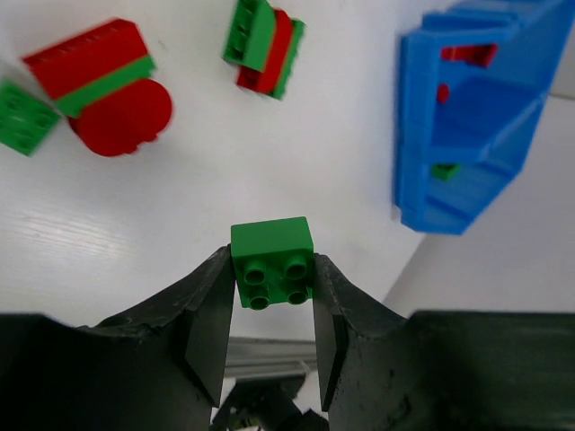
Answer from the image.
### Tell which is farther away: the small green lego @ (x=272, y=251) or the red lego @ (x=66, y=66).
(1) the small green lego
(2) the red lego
2

